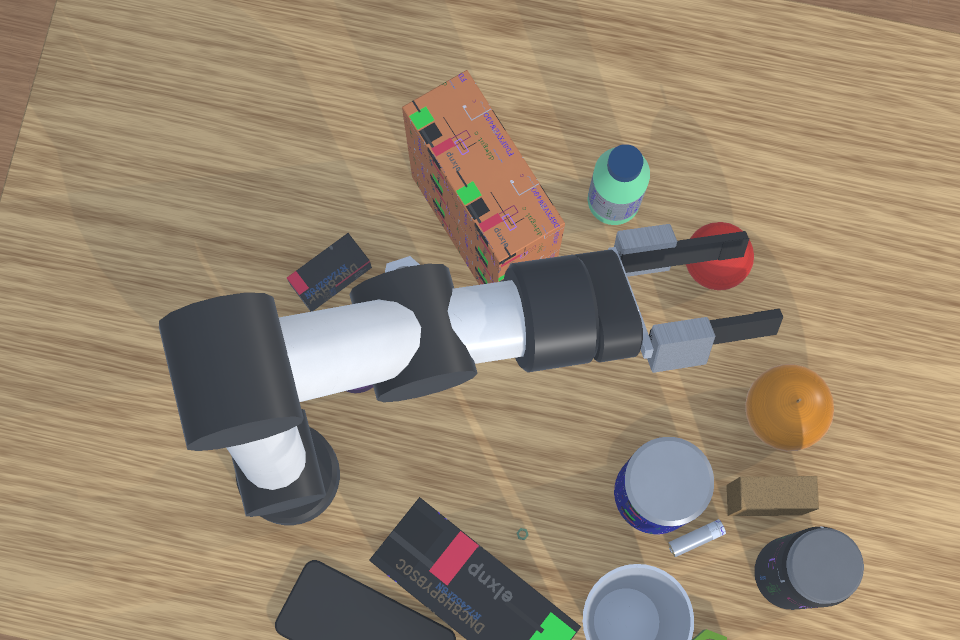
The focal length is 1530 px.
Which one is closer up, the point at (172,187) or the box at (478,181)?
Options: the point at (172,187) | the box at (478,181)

the box at (478,181)

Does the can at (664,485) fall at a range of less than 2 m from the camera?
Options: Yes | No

Yes

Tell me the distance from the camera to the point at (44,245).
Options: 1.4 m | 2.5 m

1.4 m

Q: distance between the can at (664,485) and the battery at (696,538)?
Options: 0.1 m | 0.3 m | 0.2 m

0.1 m

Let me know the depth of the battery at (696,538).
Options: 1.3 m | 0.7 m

1.3 m

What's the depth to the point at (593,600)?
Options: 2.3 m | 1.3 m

1.3 m

